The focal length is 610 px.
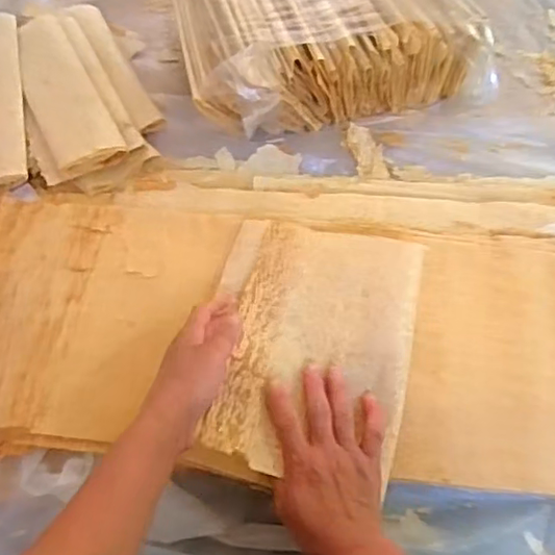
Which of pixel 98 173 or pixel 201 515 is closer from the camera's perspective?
pixel 201 515

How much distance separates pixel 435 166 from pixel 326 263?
10.13 inches

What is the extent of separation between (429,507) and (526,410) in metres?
0.133

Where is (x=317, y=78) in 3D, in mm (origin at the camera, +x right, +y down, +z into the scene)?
(48, -244, 750)

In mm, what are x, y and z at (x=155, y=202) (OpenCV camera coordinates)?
(-145, -90, 730)

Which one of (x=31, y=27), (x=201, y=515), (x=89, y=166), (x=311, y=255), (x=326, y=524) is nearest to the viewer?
(x=326, y=524)

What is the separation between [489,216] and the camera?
724 millimetres

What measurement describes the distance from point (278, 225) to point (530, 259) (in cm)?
28.1

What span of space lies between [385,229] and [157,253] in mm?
255

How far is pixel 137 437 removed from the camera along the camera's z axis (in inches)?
18.22

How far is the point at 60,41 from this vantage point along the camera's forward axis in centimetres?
80.8

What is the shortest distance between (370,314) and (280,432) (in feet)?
0.480

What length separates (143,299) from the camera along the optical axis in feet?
2.107

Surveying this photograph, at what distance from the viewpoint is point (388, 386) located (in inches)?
23.16

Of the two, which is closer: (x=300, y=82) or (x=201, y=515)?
(x=201, y=515)

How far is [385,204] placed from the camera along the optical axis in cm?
72.6

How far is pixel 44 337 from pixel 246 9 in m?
0.481

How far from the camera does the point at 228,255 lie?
0.665 metres

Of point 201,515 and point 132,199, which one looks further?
point 132,199

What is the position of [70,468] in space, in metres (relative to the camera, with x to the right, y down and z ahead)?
(-0.184, 0.169, 0.547)

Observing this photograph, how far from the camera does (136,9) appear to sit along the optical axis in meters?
0.920

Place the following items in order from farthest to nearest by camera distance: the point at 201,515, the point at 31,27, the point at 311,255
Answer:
the point at 31,27 → the point at 311,255 → the point at 201,515

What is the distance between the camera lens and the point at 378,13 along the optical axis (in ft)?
2.551
